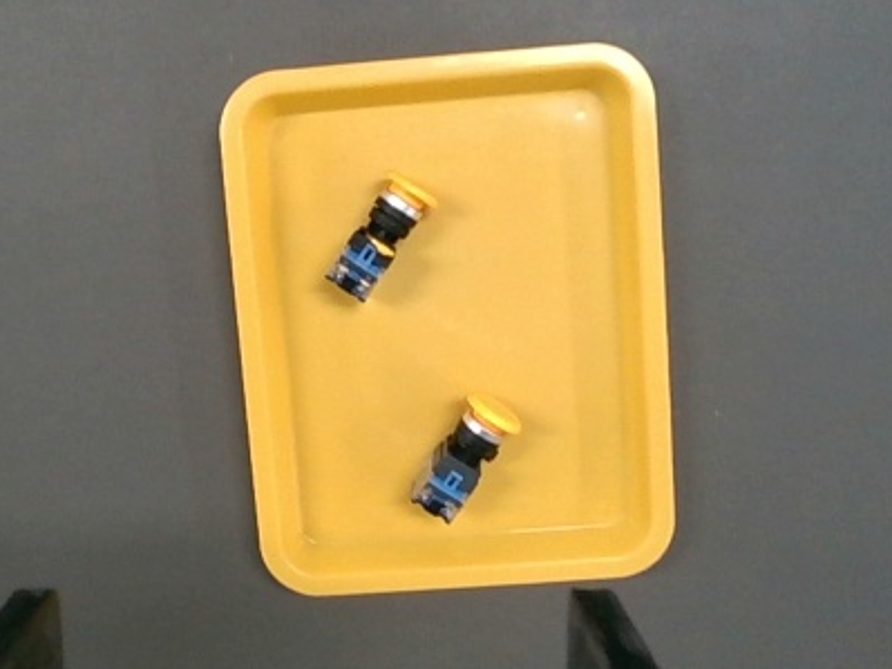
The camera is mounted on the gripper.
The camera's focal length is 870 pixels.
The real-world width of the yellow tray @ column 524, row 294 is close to 10.6 inches.
